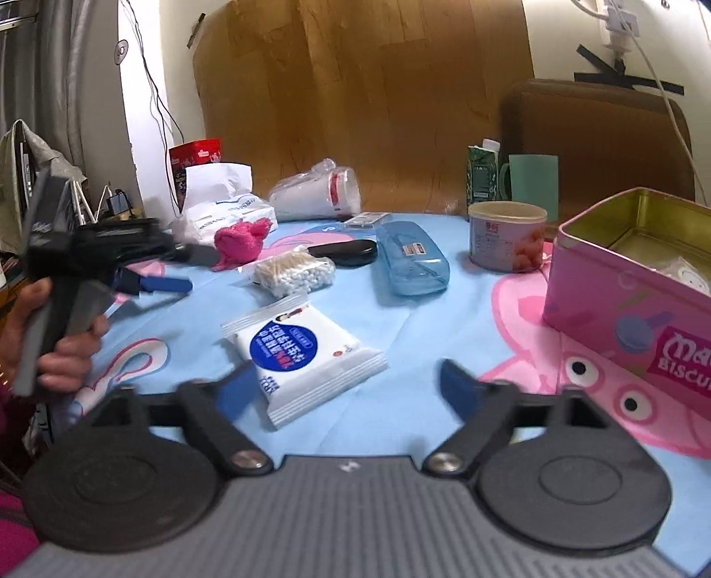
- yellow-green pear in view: No
- the blue round label or the surface at x=586, y=149 farther away: The surface at x=586, y=149
- pixel of the blue cartoon tablecloth: x=422, y=320
